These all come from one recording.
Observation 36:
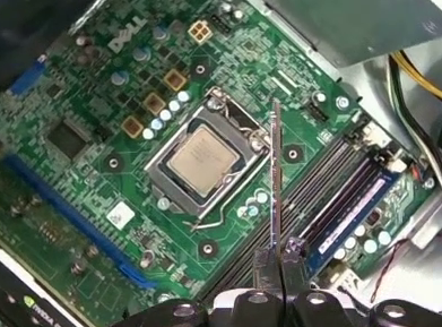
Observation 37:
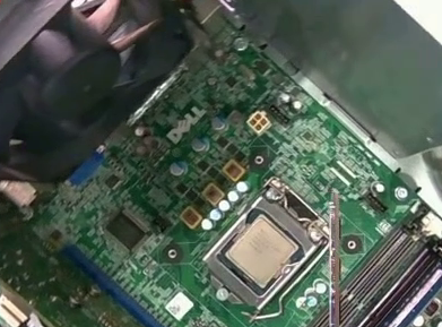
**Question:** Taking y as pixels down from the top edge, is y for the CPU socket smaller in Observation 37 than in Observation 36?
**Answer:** no

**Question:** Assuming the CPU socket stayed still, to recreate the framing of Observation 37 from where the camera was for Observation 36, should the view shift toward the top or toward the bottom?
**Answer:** toward the top

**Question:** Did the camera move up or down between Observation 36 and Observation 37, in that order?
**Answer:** up

